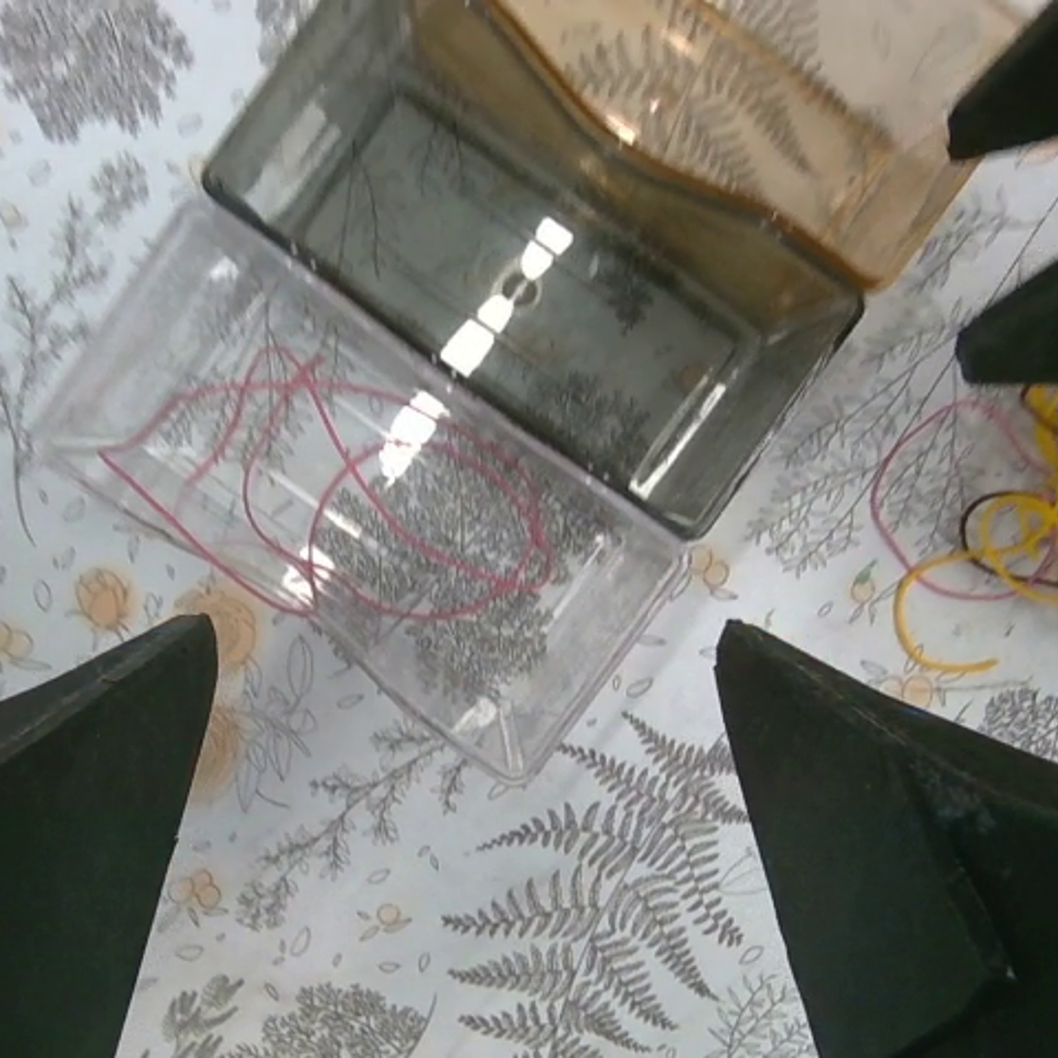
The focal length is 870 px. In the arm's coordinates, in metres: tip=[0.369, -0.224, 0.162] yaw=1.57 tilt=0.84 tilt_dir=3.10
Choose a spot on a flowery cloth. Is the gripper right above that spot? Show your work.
Flowery cloth: pixel (371, 902)
Where the gripper would land: (455, 575)
Offset right in the image ≈ -0.030 m
Offset up in the image ≈ -0.114 m
Image right, in the arm's axes = (cos(yaw), sin(yaw)) = (cos(1.57), sin(1.57)) = (0.001, 1.000)
Image up, in the arm's axes = (-sin(yaw), cos(yaw)) = (-1.000, 0.001)
Move = offset right × image right + offset up × image up = -0.030 × (0.001, 1.000) + (-0.114) × (-1.000, 0.001) = (0.114, -0.030) m
New position = tip + move = (0.369, -0.224) + (0.114, -0.030) = (0.483, -0.254) m
Length of the move = √(0.114² + (-0.030)²) = 0.118 m
Lined up (within 0.02 m)? 0.118 ≥ 0.02, so no
